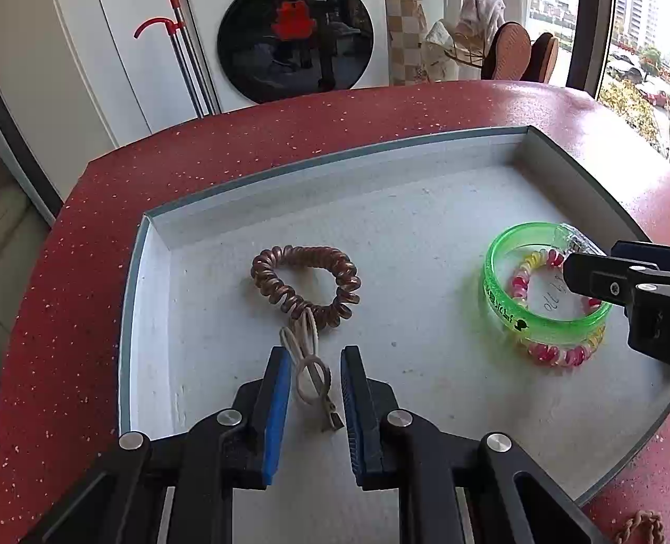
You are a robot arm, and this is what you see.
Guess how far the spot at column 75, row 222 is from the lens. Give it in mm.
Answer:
245 mm
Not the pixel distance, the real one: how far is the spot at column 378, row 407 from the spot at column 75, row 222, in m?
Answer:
0.328 m
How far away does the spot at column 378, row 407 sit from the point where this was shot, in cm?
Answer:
8.2 cm
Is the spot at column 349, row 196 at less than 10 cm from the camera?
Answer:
no
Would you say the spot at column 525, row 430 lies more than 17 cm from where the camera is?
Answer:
no
